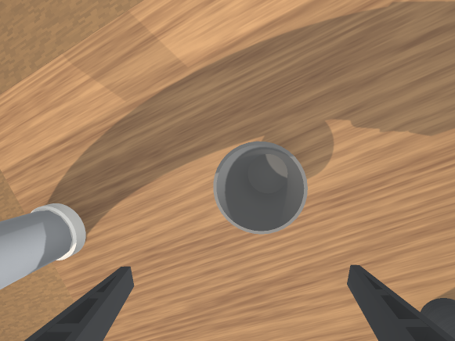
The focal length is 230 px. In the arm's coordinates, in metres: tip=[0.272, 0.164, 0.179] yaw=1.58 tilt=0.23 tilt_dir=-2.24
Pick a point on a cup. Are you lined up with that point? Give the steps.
Cup: pixel (260, 188)
Spot straight below the gripper: (271, 184)
Error right in the picture ≈ -0.014 m
Error up in the picture ≈ -0.006 m
Picture right, in the arm's axes = (cos(yaw), sin(yaw)) = (cos(1.58), sin(1.58)) = (-0.009, 1.000)
Picture up, in the arm's axes = (-sin(yaw), cos(yaw)) = (-1.000, -0.009)
Move = error right × picture right + error up × picture up = -0.014 × (-0.009, 1.000) + (-0.006) × (-1.000, -0.009) = (0.006, -0.014) m
New position = tip + move = (0.272, 0.164) + (0.006, -0.014) = (0.278, 0.150) m
Distance to move = √(0.006² + (-0.014)²) = 0.015 m
Lined up (within 0.02 m)? 0.015 < 0.02, so yes
